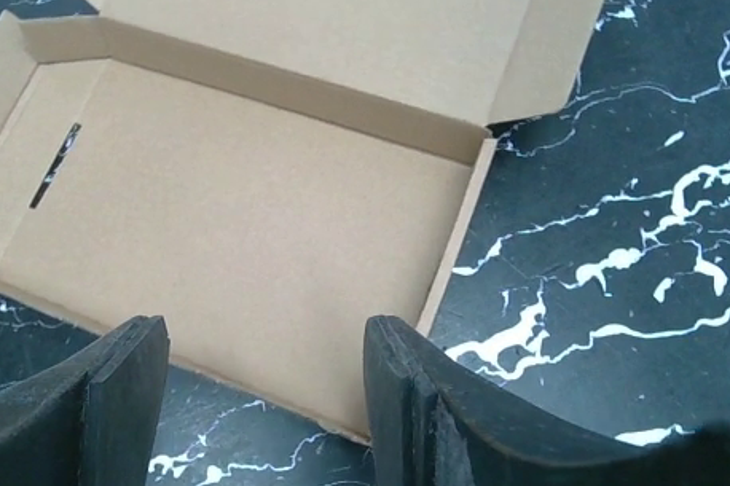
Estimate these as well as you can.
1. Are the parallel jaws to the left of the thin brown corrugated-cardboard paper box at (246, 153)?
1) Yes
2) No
2)
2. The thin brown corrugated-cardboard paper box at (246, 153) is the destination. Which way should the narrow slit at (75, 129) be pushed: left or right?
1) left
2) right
2)
